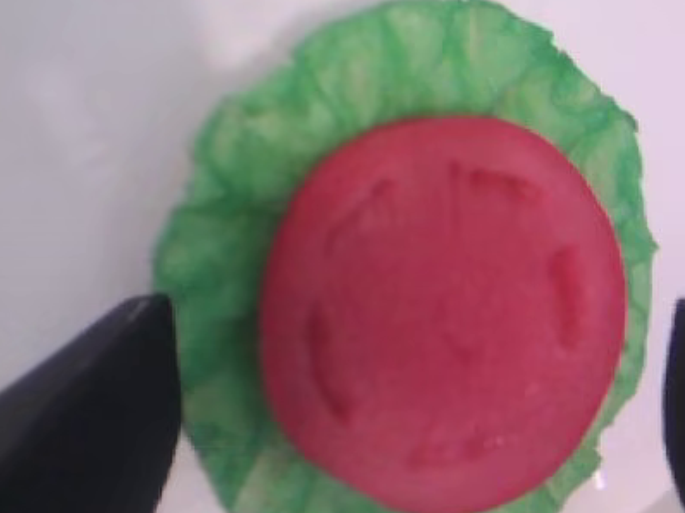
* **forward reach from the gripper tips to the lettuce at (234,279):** 35 mm.
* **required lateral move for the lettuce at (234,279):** Left.
